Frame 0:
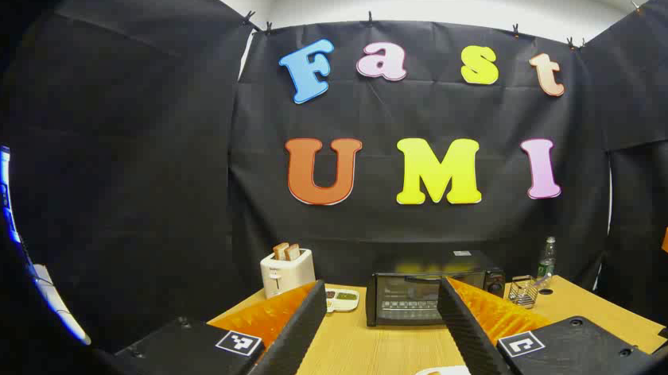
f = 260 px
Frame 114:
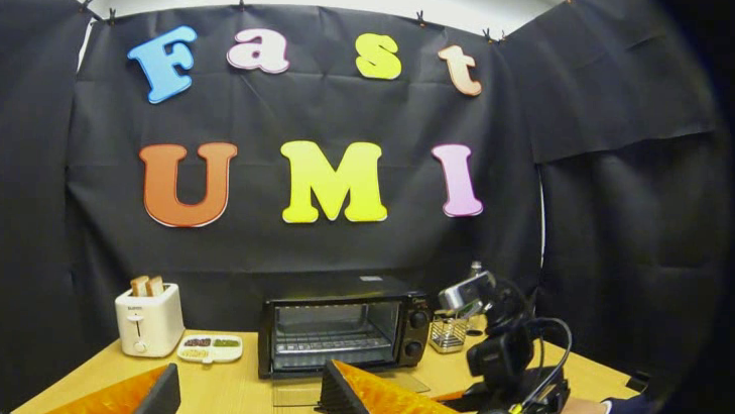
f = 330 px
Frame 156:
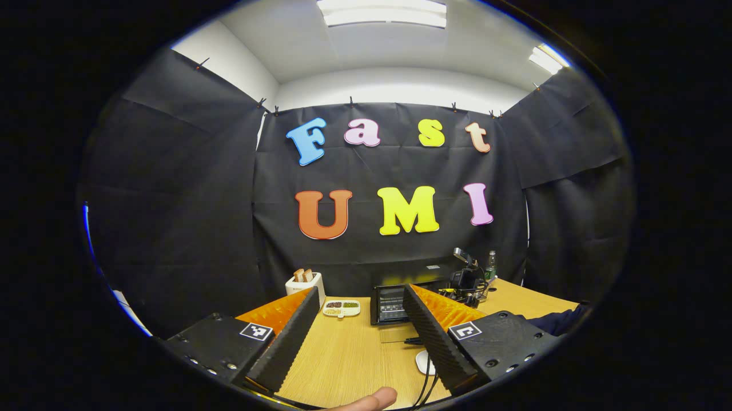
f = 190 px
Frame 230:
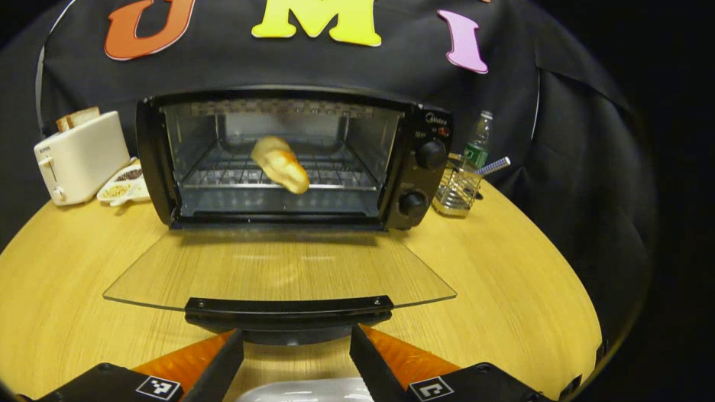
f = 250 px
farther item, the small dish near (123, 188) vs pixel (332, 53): Pixel (332, 53)
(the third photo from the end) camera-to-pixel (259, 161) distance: 93.3 cm
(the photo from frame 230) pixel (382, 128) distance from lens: 27.4 cm
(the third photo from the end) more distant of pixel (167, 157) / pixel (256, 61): Pixel (256, 61)
